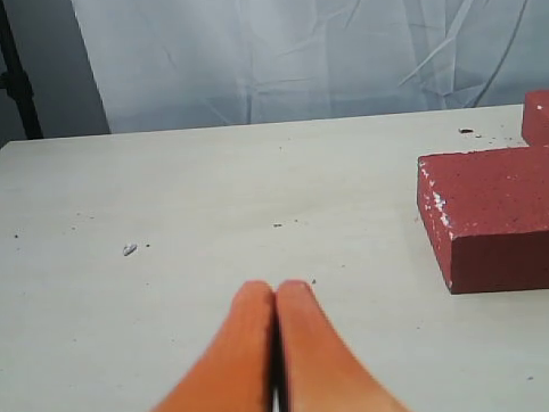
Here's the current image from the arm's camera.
1. Depth estimate for the brick @ [533, 220], please. Roughly is fine.
Approximately 0.38 m.
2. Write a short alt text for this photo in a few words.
Orange gripper facing dark red blocks
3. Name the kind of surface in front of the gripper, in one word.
table
4. Based on this photo, what's the distance between the brick @ [533, 220] and the surface at [40, 140]? Roughly is fine.
Approximately 0.60 m.
5. What's the range from the camera to the black stand pole @ [1, 36]? Roughly is fine.
Approximately 0.70 m.
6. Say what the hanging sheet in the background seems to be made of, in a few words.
wrinkled plastic or fabric
